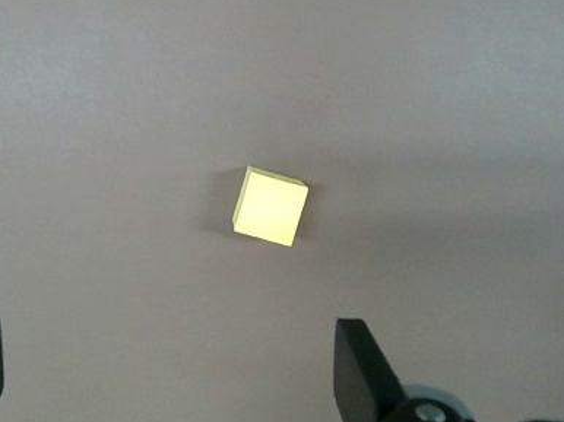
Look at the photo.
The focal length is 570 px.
Query: In the photo, does the loose yellow cube appear to the left of the hand? (yes/no)
Result: no
Query: Robot self-check: advance 70 cm in gripper direction; still short of the loose yellow cube? (yes/no)
Result: no
